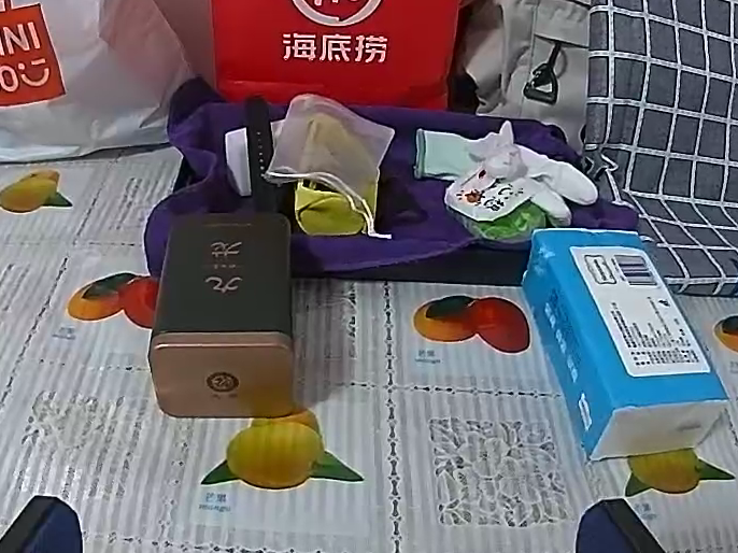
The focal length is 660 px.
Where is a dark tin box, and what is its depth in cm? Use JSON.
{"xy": [222, 312], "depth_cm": 36.5}
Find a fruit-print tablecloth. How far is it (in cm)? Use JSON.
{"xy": [296, 544], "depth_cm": 33.4}
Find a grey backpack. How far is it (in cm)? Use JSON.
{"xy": [523, 45], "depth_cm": 58.6}
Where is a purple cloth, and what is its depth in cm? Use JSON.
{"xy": [351, 256], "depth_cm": 45.8}
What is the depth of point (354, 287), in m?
0.478
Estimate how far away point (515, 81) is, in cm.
60.3
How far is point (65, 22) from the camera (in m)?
0.461
